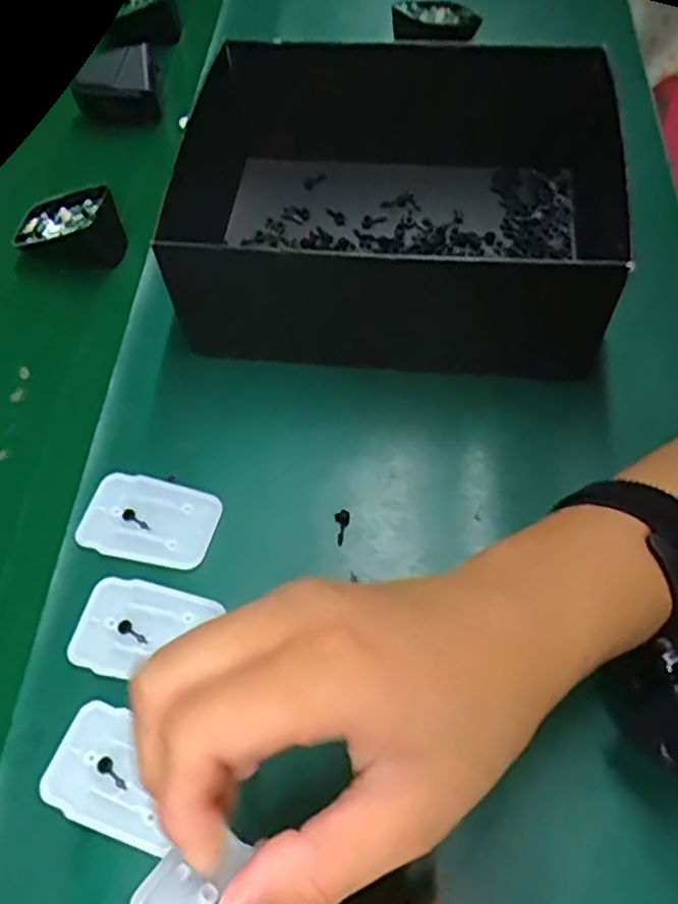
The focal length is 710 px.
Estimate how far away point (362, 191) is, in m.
0.39
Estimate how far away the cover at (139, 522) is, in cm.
36.4
